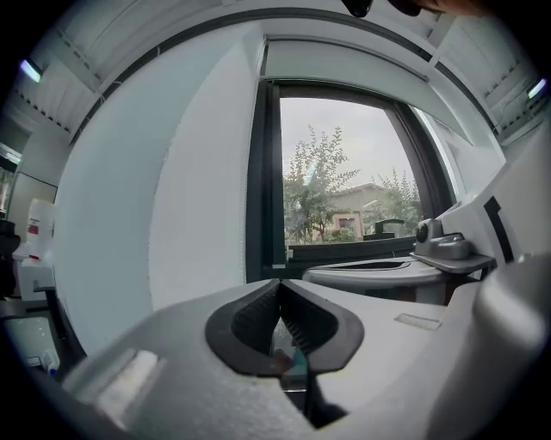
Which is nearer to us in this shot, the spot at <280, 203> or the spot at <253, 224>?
The spot at <253, 224>
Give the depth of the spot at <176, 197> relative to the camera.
94 mm
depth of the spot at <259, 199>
307 mm
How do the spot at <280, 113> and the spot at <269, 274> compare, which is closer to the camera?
The spot at <269, 274>
